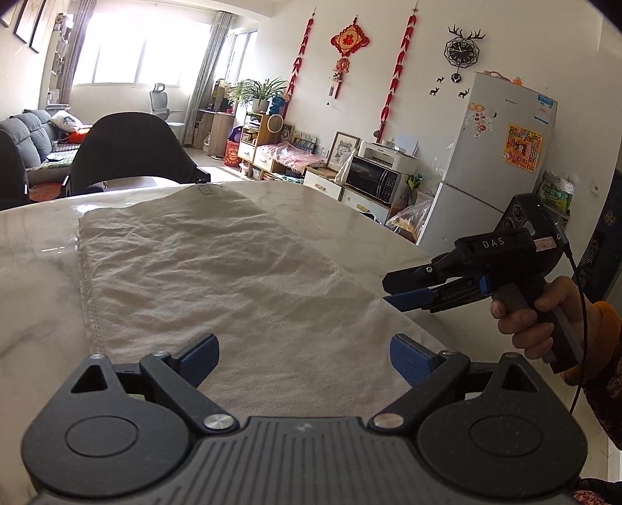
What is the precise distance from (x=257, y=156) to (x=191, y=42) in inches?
110.18

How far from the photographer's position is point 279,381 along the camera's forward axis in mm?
174

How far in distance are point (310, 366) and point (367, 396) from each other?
4.5cm

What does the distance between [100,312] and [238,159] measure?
12.522ft

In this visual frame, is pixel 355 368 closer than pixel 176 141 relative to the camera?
Yes

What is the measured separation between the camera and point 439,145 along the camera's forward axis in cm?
199.4

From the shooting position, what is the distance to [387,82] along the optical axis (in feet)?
7.08

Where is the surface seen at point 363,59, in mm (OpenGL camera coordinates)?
(584, 2049, -2246)

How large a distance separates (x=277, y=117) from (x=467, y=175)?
2.47m

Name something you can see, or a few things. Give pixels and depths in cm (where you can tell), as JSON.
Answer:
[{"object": "shopping bag", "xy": [218, 272], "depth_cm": 25.0}, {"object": "marbled counter", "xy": [35, 303]}]

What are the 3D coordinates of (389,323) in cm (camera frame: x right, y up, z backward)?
(7.8, -5.0, -25.3)

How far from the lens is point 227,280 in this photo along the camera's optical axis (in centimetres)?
24.6

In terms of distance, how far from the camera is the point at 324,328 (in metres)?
0.23

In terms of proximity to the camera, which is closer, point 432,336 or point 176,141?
point 432,336

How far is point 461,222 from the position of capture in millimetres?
1500

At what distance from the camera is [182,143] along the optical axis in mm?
4318

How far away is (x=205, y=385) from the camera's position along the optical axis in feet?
0.51

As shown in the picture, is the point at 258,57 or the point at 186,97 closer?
the point at 258,57
